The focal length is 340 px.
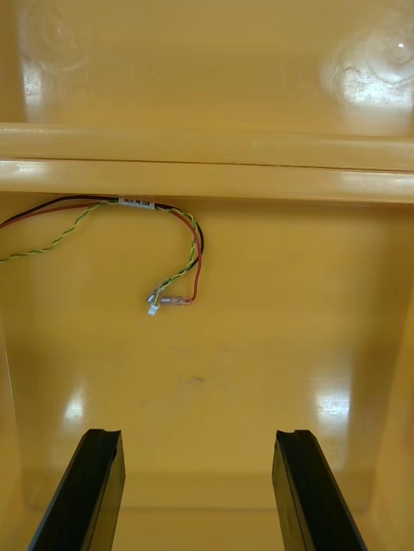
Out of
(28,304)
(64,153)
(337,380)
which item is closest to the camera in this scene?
(64,153)

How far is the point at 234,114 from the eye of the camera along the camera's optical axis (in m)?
0.213

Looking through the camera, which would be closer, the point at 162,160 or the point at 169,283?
the point at 162,160

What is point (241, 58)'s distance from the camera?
0.204m

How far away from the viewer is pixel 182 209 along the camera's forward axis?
228 mm

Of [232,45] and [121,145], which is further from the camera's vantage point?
[232,45]

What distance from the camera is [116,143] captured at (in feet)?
0.503

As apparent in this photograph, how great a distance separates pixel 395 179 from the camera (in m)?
0.162

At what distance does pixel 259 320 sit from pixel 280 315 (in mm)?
16

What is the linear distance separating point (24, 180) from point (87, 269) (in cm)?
8.7

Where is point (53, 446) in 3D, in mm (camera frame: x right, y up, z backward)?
(-119, -140, -275)

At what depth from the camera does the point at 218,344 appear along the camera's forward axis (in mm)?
255

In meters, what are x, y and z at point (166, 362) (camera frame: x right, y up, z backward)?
(-0.025, -0.066, -0.258)

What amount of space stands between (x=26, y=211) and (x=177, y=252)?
104 millimetres

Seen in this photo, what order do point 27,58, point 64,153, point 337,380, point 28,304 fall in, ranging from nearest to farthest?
point 64,153 → point 27,58 → point 28,304 → point 337,380

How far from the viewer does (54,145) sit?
0.152 meters

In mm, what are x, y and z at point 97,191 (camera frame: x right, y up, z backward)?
(-49, 40, -163)

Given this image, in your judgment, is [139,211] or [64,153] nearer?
[64,153]

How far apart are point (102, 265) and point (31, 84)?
0.119 meters

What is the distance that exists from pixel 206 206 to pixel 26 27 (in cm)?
14.8

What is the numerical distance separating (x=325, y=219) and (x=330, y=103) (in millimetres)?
73

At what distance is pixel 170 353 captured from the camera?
10.07 inches

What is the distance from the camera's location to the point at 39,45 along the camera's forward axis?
0.655 ft
